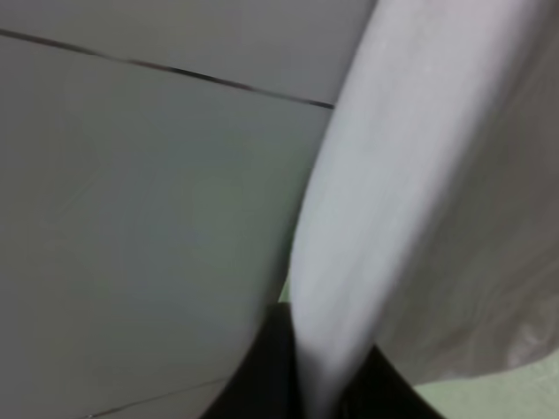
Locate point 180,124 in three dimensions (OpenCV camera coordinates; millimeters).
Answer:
(-90, -78, 494)

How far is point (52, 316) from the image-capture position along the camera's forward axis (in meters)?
0.549

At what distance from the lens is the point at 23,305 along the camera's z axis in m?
0.523

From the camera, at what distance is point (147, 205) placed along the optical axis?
20.78 inches

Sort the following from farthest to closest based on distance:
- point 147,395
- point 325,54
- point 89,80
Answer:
point 147,395 → point 325,54 → point 89,80

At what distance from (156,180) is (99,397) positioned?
30.4cm

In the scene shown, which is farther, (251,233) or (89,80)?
(251,233)

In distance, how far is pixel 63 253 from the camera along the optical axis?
0.514 meters

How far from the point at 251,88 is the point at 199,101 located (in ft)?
0.185

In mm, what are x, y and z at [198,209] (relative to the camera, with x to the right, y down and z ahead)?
(-85, 0, 568)

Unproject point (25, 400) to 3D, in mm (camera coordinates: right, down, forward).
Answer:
(-271, 204, 581)

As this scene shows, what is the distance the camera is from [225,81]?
496 mm

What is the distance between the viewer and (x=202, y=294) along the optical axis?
658 millimetres

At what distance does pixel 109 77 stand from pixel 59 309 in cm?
25.1

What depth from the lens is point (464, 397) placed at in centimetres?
51.4

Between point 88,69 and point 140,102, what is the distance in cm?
5.0

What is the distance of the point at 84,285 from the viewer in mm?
548

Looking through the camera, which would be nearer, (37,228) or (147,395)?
(37,228)

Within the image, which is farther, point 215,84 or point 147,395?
point 147,395

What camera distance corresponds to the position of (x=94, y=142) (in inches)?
18.27

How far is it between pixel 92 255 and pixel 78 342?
113 mm

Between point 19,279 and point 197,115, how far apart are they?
22.6 centimetres

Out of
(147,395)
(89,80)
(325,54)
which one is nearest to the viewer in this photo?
(89,80)
